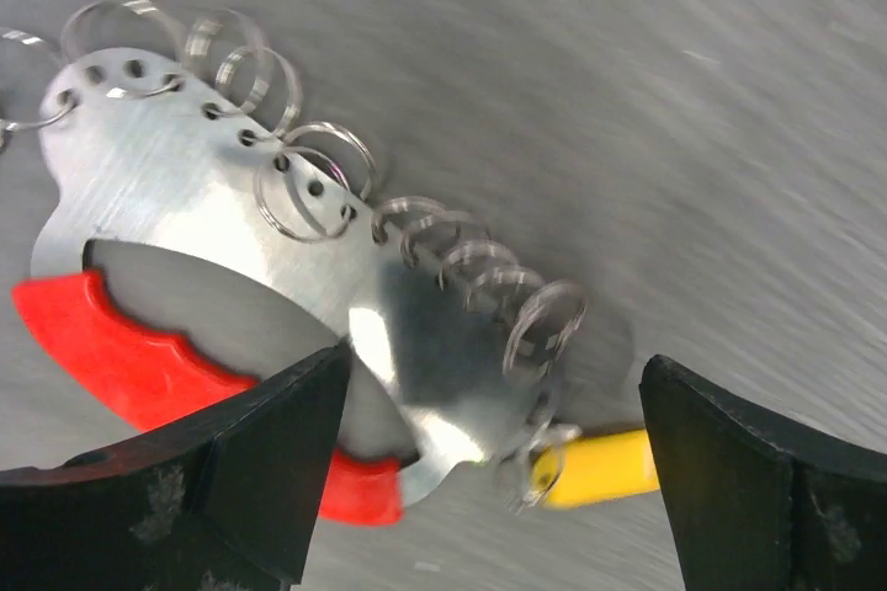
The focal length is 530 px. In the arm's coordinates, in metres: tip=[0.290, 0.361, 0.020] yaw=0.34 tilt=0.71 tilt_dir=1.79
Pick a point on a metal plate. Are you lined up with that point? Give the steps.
Metal plate: pixel (150, 165)
Where the gripper would land, going straight down: (489, 359)
Offset right in the image ≈ -0.086 m
Offset up in the image ≈ 0.054 m
Image right, in the arm's axes = (cos(yaw), sin(yaw)) = (cos(0.34), sin(0.34)) = (0.943, 0.333)
Image up, in the arm's axes = (-sin(yaw), cos(yaw)) = (-0.333, 0.943)
Move = offset right * image right + offset up * image up = -0.086 * (0.943, 0.333) + 0.054 * (-0.333, 0.943) = (-0.099, 0.022) m
New position = tip + move = (0.290, 0.361) + (-0.099, 0.022) = (0.191, 0.383) m
Length of the move = sqrt((-0.099)^2 + 0.022^2) = 0.101 m
Lined up (within 0.02 m)? 0.101 >= 0.02, so no
